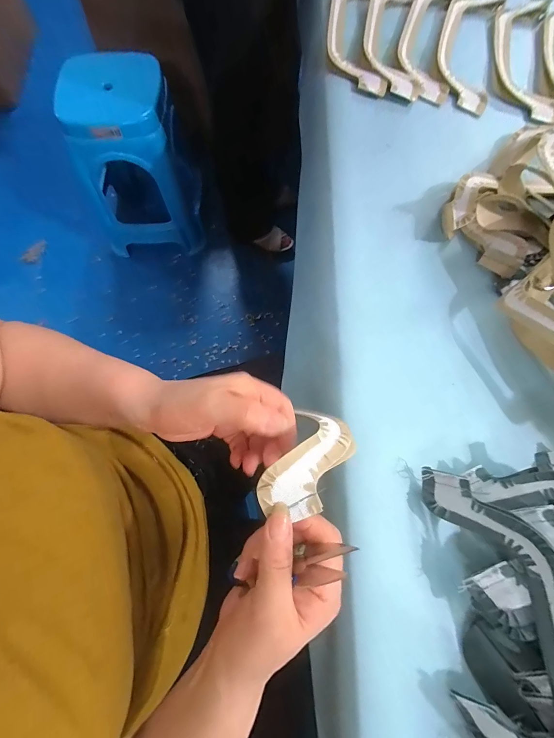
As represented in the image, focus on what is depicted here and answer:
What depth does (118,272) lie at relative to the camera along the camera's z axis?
116.4cm

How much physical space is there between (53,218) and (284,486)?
1.798 meters

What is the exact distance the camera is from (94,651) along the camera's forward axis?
7.90 inches

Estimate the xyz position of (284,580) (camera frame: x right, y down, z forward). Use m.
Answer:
(0.004, 0.127, 0.189)

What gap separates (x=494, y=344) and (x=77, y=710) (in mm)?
442

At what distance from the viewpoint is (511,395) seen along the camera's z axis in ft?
1.073

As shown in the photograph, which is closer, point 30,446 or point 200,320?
point 30,446

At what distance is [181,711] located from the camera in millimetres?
205

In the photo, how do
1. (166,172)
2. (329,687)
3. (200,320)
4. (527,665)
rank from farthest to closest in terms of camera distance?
1. (200,320)
2. (166,172)
3. (329,687)
4. (527,665)

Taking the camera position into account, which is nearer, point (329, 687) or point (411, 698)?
point (411, 698)

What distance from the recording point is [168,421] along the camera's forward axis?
22.0 cm

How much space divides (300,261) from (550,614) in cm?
41.1

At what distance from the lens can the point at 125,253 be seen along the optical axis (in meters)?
1.143

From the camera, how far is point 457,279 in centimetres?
36.3

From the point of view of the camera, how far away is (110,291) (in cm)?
116.5

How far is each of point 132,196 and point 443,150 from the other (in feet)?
3.877

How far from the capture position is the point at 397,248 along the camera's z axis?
0.372 meters

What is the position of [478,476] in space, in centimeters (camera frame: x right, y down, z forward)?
(17.5, 9.4, 28.1)

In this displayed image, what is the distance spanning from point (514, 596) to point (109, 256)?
4.449 ft

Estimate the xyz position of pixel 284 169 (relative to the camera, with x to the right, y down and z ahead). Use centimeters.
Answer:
(2.7, -74.1, 118.4)

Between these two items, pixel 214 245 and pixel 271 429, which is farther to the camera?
pixel 214 245

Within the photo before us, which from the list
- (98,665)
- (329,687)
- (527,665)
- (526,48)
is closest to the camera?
(98,665)

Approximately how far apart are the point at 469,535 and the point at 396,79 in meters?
0.560
